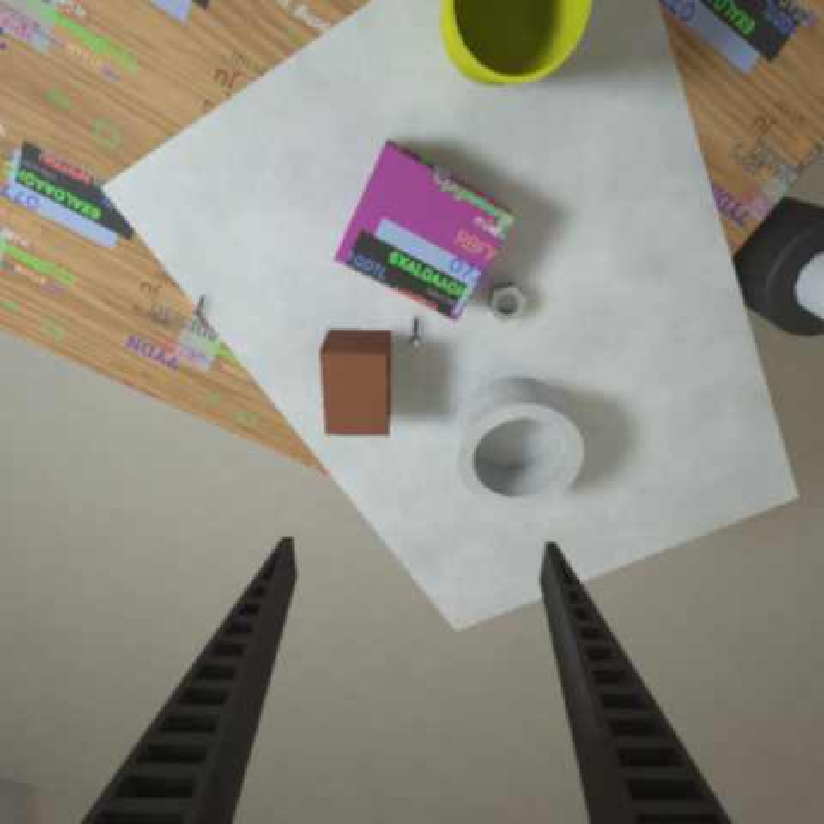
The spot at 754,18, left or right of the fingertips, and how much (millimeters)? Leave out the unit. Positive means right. 204
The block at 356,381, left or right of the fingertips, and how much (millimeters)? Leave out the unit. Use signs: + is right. -52
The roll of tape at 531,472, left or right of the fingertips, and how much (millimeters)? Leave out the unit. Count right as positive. 89
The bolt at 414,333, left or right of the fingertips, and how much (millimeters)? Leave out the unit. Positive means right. -10
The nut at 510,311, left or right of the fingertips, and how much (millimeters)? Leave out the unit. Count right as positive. 64
